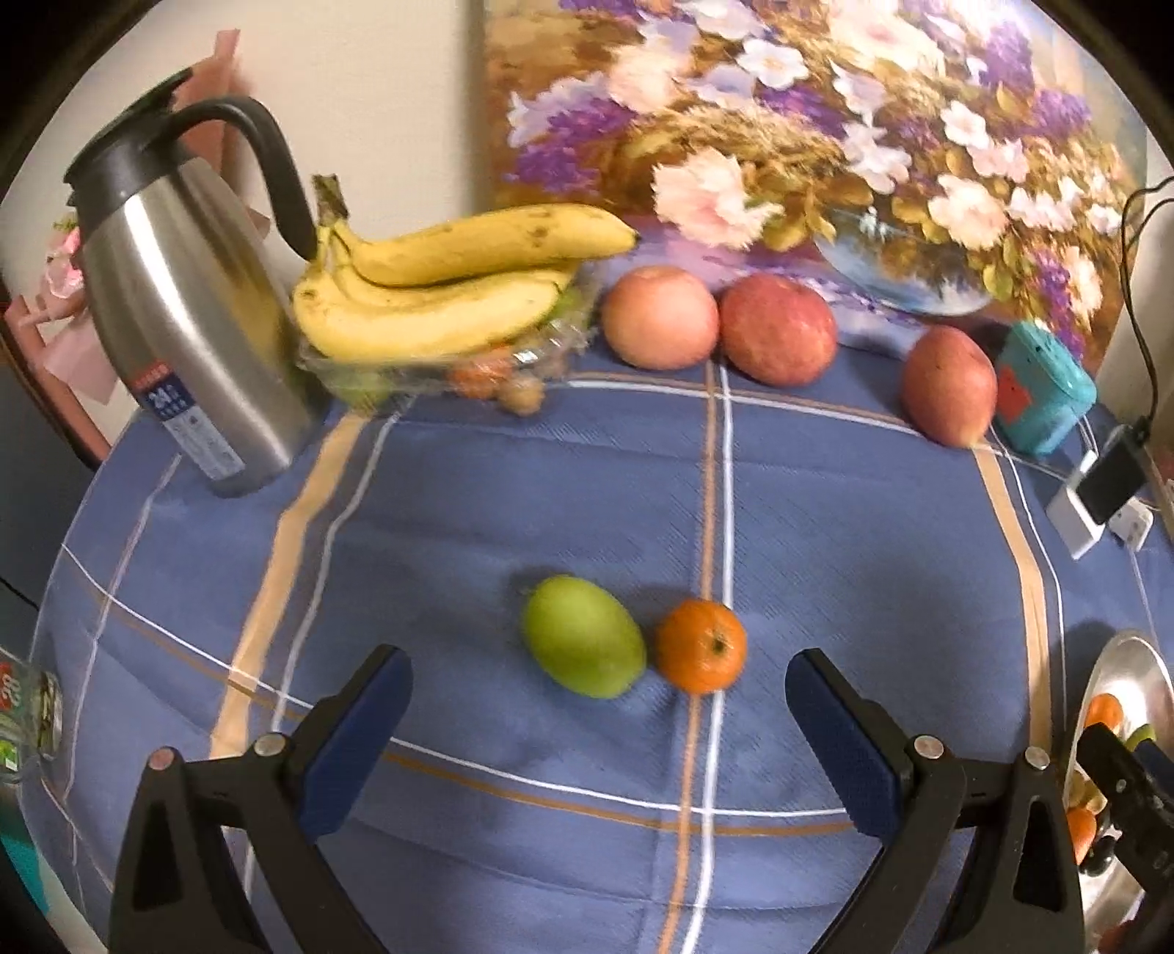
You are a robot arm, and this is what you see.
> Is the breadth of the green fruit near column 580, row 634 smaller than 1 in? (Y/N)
N
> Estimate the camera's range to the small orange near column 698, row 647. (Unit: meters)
0.16 m
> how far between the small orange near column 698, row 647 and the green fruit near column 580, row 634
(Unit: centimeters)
4 cm
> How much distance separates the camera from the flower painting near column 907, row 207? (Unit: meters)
0.20 m
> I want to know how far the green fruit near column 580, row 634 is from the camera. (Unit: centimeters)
16 cm
